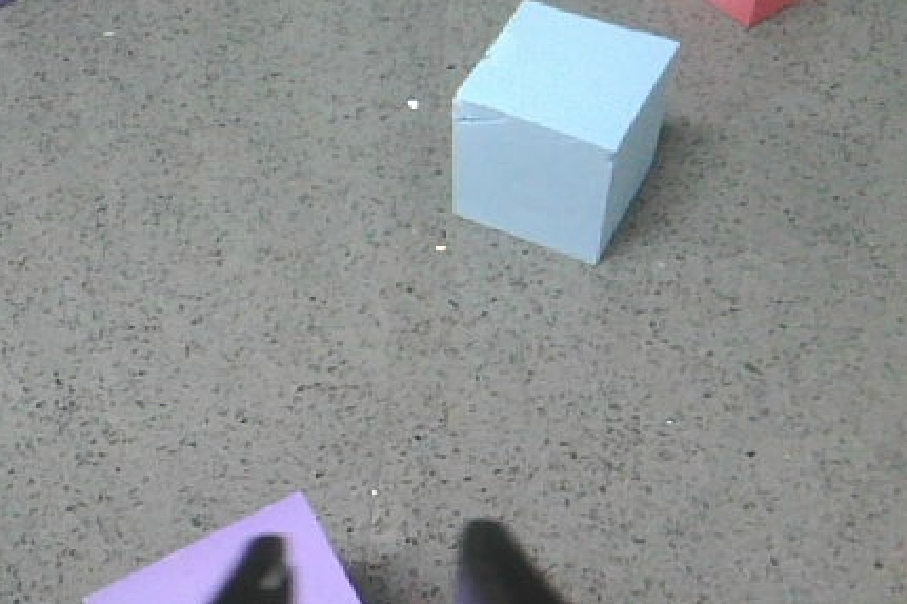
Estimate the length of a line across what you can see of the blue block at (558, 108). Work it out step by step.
True size ≈ 8.2 cm
Edge pixels: (523, 237), (584, 18)
Size in pixels = √((584 - 523)² + (237 - 18)²) = 227 px
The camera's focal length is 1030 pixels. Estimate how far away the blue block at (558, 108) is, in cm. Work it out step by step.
Depth = focal length × true size / size in pixels = 1030 × 8.2 / 227 = 37.2 cm
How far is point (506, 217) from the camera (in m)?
0.394
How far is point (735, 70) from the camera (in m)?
0.444
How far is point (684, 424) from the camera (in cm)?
34.6
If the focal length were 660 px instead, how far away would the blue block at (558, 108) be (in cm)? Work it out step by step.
Depth = focal length × true size / size in pixels = 660 × 8.2 / 227 = 23.8 cm
